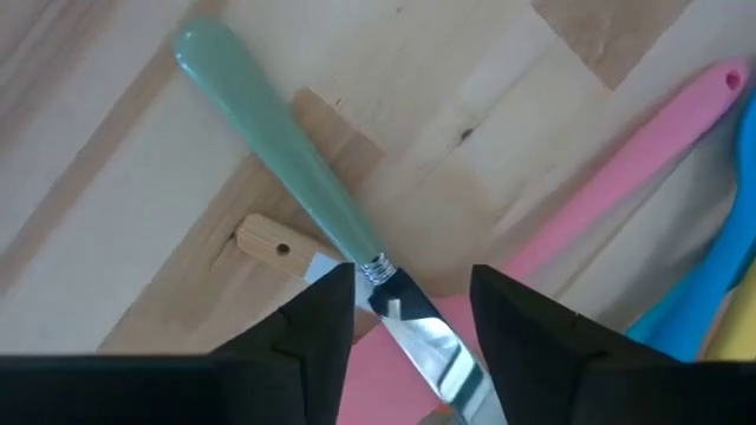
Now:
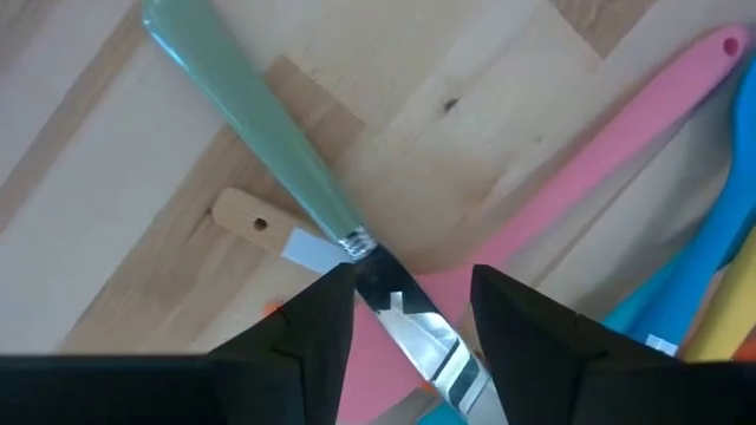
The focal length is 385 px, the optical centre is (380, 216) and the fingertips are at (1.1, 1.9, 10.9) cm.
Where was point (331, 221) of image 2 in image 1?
[351, 246]
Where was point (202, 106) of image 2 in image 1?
[228, 135]
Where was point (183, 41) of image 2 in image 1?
[212, 74]
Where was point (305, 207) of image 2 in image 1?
[326, 232]
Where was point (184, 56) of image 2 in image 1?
[213, 87]
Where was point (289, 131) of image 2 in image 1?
[311, 158]
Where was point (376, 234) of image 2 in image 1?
[396, 259]
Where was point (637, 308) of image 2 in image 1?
[649, 328]
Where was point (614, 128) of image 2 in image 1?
[623, 158]
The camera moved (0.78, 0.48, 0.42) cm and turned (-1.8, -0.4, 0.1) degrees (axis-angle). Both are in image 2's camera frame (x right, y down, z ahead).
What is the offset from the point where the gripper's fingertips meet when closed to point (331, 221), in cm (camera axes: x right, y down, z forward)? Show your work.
In image 1: (351, 246)
Lens distortion: small
Without the rotation = (351, 246) rotated by (1.8, 0.4, -0.1) degrees = (354, 234)
Shift in x = 354 - 331 = 23 px
Pixels from centre = 354 - 380 = -26 px
Depth = (focal length * move right - pixels from centre * move ahead) / shift = (385 * 0.78 - (-26) * 0.42) / 23 = (300.3 - (-10.92)) / 23 = 311.22 / 23 = 13.5 cm
Right of the camera = (x - centre x) * depth / focal length = (331 - 380) * 13.5 / 385 = -1.7 cm
Down from the camera = (y - centre y) * depth / focal length = (221 - 216) * 13.5 / 385 = 0.2 cm
From the fingertips = (right, down, depth) - fingertips = (-1.7, 0.2, 13.5) - (1.1, 1.9, 10.9) = (-2.8, -1.7, 2.6) cm
Between the fingers? no
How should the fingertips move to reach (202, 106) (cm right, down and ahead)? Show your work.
In image 1: (228, 135)
Lens distortion: small
Without the rotation = (228, 135) rotated by (1.8, 0.4, -0.1) degrees = (230, 123)
Shift in x = 230 - 202 = 28 px
Pixels from centre = 230 - 380 = -150 px
Depth = (focal length * move right - pixels from centre * move ahead) / shift = (385 * 0.78 - (-150) * 0.42) / 28 = (300.3 - (-63)) / 28 = 363.3 / 28 = 13.0 cm
Right of the camera = (x - centre x) * depth / focal length = (202 - 380) * 13.0 / 385 = -6.0 cm
Down from the camera = (y - centre y) * depth / focal length = (106 - 216) * 13.0 / 385 = -3.7 cm
From the fingertips = (right, down, depth) - fingertips = (-6.0, -3.7, 13.0) - (1.1, 1.9, 10.9) = (-7.1, -5.6, 2.1) cm
Between the fingers? no
